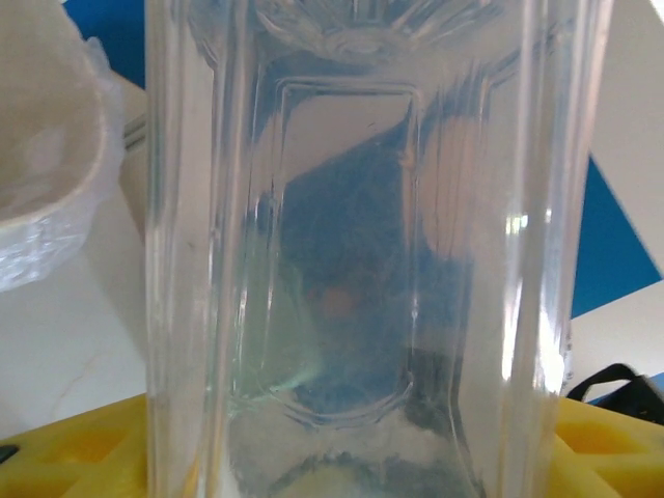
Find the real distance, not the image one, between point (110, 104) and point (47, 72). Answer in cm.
4.4
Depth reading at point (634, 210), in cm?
62.5
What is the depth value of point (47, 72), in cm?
24.0
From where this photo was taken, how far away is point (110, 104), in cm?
23.7
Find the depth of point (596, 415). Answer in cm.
7.2
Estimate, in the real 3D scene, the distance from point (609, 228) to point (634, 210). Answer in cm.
4.6
